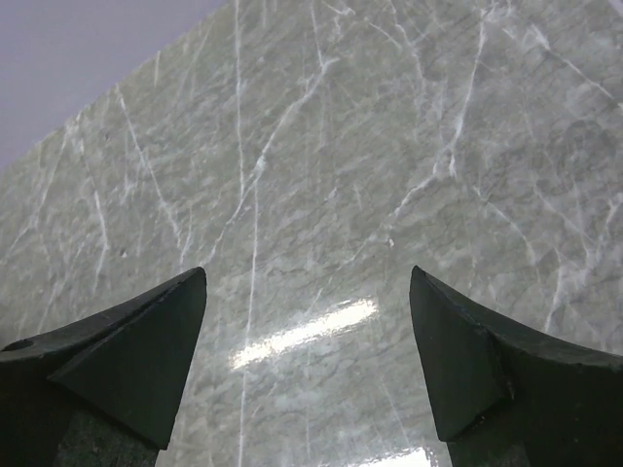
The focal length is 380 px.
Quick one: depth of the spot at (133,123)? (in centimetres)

Around 56.4 centimetres.

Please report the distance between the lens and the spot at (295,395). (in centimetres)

About 37.5 centimetres from the camera.

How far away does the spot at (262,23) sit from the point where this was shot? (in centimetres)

Its depth is about 49.9 centimetres.

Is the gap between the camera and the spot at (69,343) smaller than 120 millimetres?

Yep.

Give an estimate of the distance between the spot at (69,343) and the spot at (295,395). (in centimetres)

The distance is about 33.0 centimetres.

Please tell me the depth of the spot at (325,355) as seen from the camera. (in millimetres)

371 millimetres.

